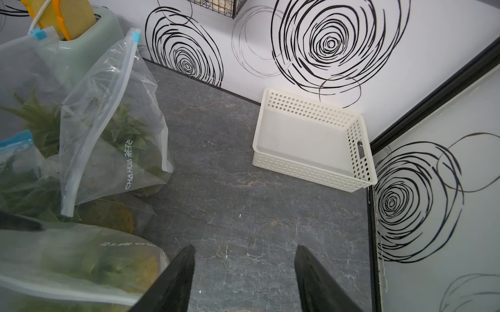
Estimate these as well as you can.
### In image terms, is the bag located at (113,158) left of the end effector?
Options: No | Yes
Yes

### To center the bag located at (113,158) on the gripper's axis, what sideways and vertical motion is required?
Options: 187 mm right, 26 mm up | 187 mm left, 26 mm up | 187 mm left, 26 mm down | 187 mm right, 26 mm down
187 mm left, 26 mm down

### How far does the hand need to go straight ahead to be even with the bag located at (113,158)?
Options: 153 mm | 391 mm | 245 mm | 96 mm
153 mm

